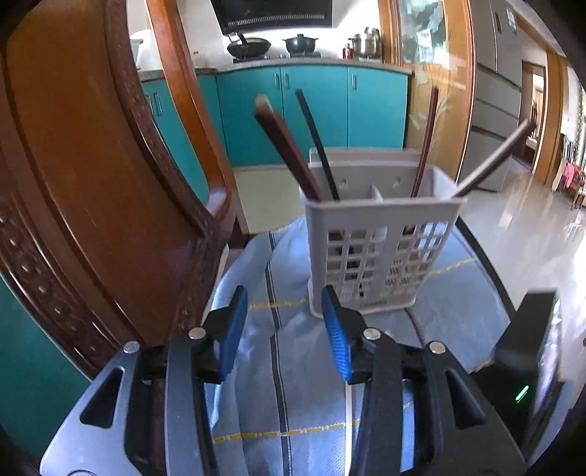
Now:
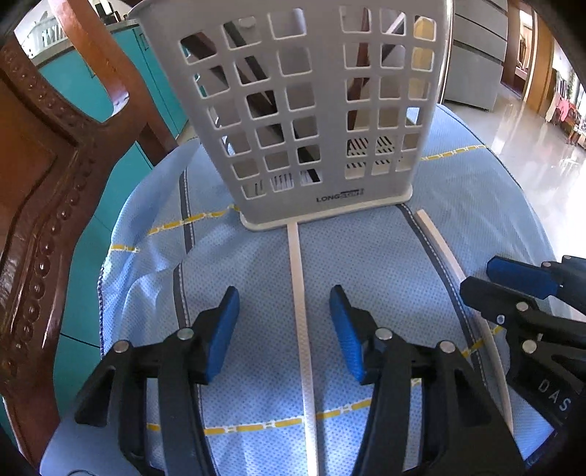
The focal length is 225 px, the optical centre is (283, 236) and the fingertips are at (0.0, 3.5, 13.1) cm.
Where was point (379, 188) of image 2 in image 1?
[396, 300]
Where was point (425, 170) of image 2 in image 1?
[427, 284]
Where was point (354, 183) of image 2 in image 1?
[383, 298]
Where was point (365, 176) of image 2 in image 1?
[390, 294]
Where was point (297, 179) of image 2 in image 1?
[353, 295]
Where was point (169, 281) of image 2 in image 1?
[264, 346]
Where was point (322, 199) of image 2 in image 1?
[363, 305]
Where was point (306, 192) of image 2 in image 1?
[357, 303]
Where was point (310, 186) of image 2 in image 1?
[359, 299]
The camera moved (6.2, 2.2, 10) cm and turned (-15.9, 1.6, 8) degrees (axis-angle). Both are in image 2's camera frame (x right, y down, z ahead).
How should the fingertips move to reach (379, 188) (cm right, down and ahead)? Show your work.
In image 1: (396, 300)
Lens distortion: too large to triangulate
Depth by eye: about 13.5 cm
Right of the camera: about 6.3 cm
Down from the camera: about -3.1 cm
Offset = (right, down, depth) - fingertips = (6.3, -3.1, 13.5) - (0.0, 3.5, 13.1) = (6.3, -6.6, 0.4) cm
Between the fingers? no
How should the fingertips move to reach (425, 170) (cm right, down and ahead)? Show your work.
In image 1: (427, 284)
Lens distortion: too large to triangulate
Depth by eye: about 15.6 cm
Right of the camera: about 11.9 cm
Down from the camera: about -5.5 cm
Offset = (right, down, depth) - fingertips = (11.9, -5.5, 15.6) - (0.0, 3.5, 13.1) = (11.9, -9.0, 2.5) cm
Between the fingers? no
